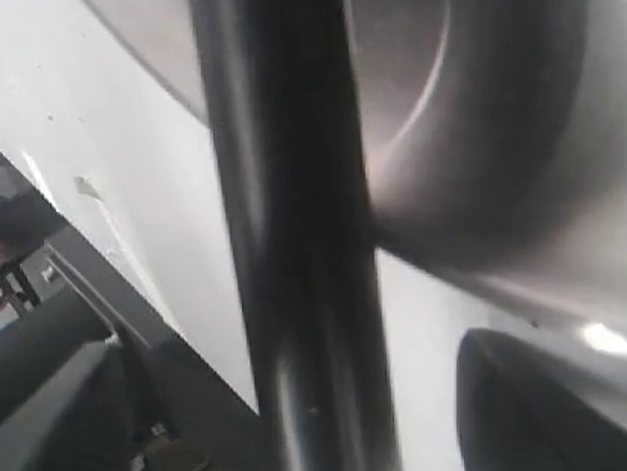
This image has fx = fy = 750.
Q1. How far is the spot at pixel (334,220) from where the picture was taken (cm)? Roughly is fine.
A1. 9 cm

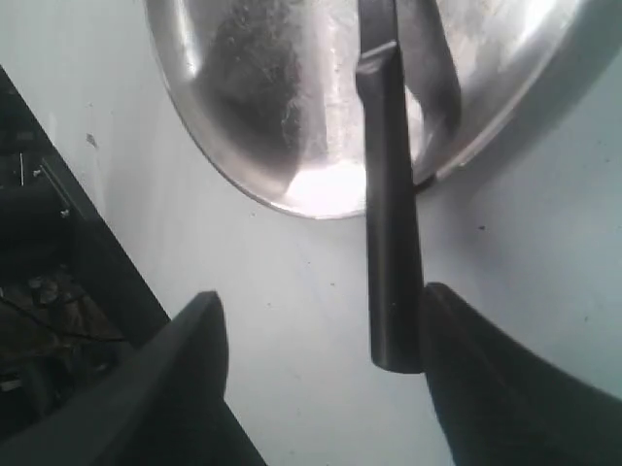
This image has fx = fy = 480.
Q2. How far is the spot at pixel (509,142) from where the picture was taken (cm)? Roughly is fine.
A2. 18 cm

